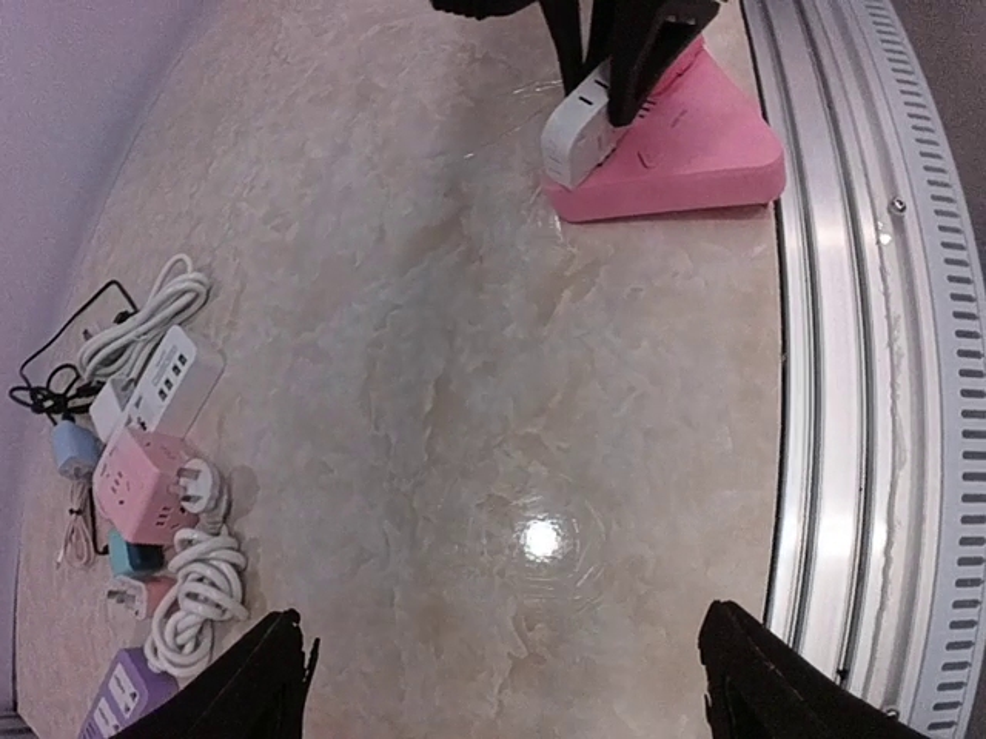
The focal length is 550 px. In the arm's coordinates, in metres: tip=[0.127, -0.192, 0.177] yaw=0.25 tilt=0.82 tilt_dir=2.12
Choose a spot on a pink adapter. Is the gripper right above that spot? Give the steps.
Pink adapter: pixel (139, 488)
Spot straight below the gripper: (610, 575)
Gap right in the picture ≈ -0.280 m
Gap up in the picture ≈ 0.044 m
Picture right, in the arm's axes = (cos(yaw), sin(yaw)) = (cos(0.25), sin(0.25)) = (0.969, 0.247)
Picture up, in the arm's axes = (-sin(yaw), cos(yaw)) = (-0.247, 0.969)
Move = gap right · picture right + gap up · picture up = -0.280 · (0.969, 0.247) + 0.044 · (-0.247, 0.969) = (-0.282, -0.027) m
Target = tip + move = (0.127, -0.192) + (-0.282, -0.027) = (-0.155, -0.219) m
Length of the move = √((-0.282)² + (-0.027)²) = 0.283 m
Lined up (within 0.02 m)? 0.283 ≥ 0.02, so no
